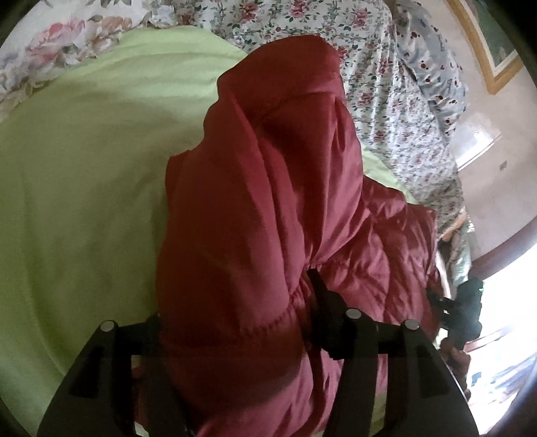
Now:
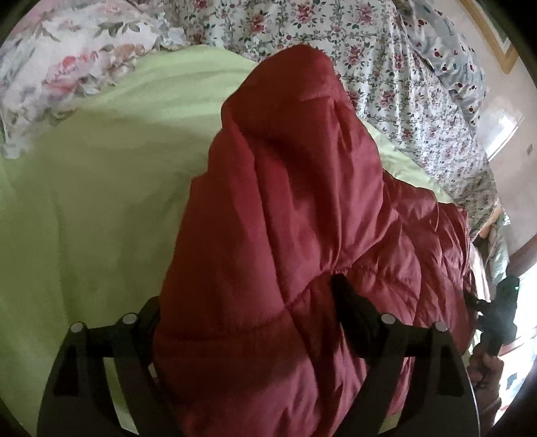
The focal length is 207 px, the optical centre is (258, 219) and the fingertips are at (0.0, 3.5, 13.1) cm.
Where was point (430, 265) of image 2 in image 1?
[398, 262]
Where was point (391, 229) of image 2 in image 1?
[363, 226]
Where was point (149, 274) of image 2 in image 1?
[121, 259]
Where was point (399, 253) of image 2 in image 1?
[370, 250]
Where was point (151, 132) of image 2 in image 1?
[126, 109]
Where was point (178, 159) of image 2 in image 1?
[152, 138]
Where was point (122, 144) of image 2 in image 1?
[97, 119]
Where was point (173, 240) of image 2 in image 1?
[145, 223]
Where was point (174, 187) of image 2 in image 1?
[147, 167]
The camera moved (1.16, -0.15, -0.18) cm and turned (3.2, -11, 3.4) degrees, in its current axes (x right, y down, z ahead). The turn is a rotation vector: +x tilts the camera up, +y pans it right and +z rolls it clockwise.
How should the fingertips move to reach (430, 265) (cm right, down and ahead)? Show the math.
In image 1: (398, 262)
Lens distortion: too large to triangulate
Depth ≈ 15.7 cm
Right of the camera ≈ 18.0 cm
Down from the camera ≈ 4.8 cm
Offset = (right, down, depth) - fingertips = (18.0, 4.8, 15.7) - (0.0, 3.5, 13.1) = (18.0, 1.3, 2.6) cm
Between the fingers? no
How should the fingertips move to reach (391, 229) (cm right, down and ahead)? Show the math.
In image 1: (363, 226)
Lens distortion: too large to triangulate
Depth ≈ 14.9 cm
Right of the camera ≈ 11.2 cm
Down from the camera ≈ 0.8 cm
Offset = (right, down, depth) - fingertips = (11.2, 0.8, 14.9) - (0.0, 3.5, 13.1) = (11.2, -2.7, 1.8) cm
Between the fingers? no
